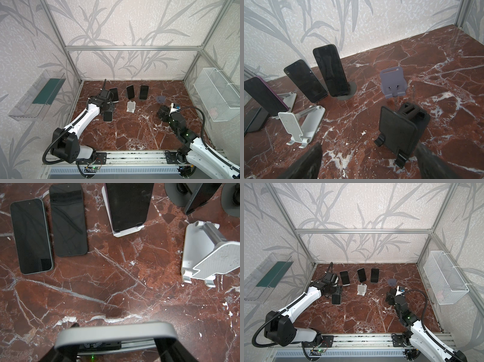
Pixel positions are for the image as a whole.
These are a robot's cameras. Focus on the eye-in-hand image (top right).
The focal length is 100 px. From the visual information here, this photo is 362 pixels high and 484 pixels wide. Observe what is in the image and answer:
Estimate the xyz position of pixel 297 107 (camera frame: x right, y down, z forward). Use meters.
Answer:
(-0.274, 0.068, 0.428)

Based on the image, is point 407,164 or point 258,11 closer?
point 407,164

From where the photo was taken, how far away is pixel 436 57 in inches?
13.52

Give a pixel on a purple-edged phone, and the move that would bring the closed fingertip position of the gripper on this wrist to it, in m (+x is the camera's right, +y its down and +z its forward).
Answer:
[263,96], offset (-0.354, -0.030, 0.272)

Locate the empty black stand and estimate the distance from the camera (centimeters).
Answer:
(397, 133), 17.8 centimeters

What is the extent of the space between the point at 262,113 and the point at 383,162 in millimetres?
562

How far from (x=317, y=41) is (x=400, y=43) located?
42.0 cm

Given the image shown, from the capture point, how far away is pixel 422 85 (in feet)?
0.97

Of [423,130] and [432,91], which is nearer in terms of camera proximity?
[423,130]

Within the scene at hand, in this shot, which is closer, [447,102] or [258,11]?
[447,102]

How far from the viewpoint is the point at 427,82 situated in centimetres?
29.6

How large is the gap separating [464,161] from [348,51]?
577 mm

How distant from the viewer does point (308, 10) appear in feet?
1.47

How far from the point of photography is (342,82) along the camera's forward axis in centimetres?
31.3

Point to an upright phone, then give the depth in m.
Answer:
(330, 71), 0.303 m

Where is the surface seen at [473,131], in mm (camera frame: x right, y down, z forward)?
(220, 80, 195)

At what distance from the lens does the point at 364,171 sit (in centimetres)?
21.7

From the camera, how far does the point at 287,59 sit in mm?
620

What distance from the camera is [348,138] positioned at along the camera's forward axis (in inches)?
10.77

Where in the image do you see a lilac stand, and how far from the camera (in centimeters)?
(393, 83), 27.6 centimeters

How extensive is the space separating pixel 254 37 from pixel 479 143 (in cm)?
91.5
